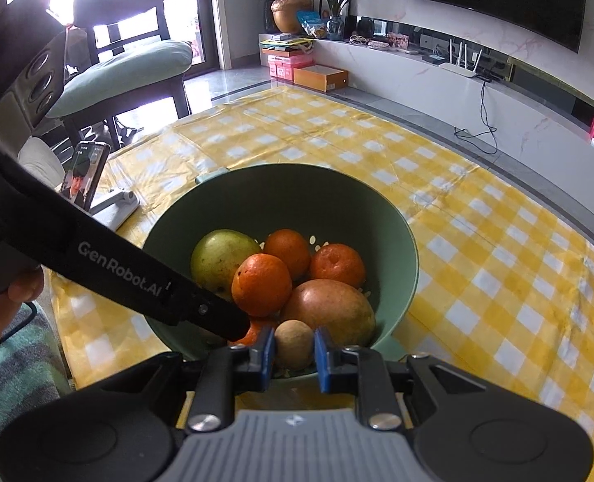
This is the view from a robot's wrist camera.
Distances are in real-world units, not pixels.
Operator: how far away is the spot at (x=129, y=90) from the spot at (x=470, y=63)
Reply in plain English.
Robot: ~164.1 cm
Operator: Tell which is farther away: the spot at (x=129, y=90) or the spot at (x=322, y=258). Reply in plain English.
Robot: The spot at (x=129, y=90) is the more distant one.
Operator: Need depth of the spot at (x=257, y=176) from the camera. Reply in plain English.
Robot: Roughly 27.4 cm from the viewpoint.
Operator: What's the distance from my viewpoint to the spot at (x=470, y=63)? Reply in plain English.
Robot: 129.5 cm or so.
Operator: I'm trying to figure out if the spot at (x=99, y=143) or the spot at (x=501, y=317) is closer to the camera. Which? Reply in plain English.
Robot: That would be the spot at (x=501, y=317).
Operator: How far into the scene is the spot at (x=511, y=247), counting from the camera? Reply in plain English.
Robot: Approximately 30.3 cm.
